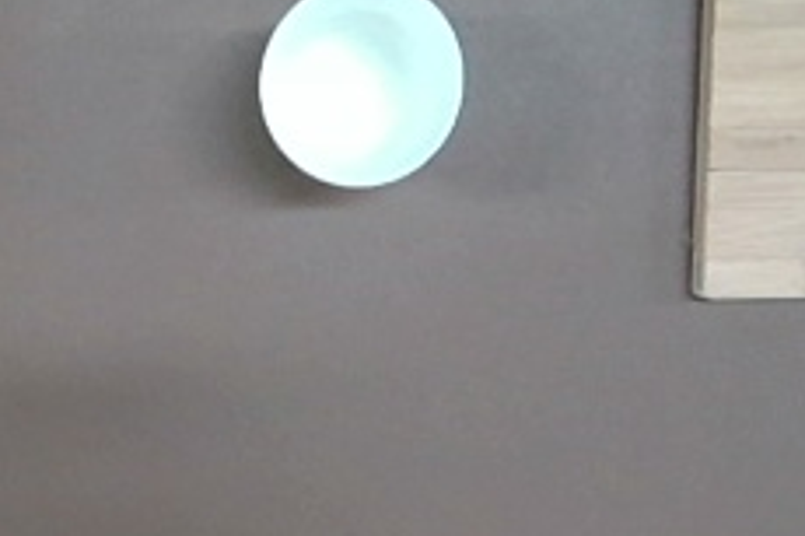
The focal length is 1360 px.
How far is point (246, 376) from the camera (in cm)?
60.9
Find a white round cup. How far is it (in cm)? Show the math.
Pixel: (362, 85)
Endpoints: (260, 82), (460, 82)
Size in the image = 460 − 260 = 200 px
Real size ≈ 7.7 cm
Distance from the camera = focal length × real size ÷ size in the image = 1360 × 7.7 ÷ 200 = 52.4 cm
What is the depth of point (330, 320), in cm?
60.3
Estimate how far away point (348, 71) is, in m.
0.54
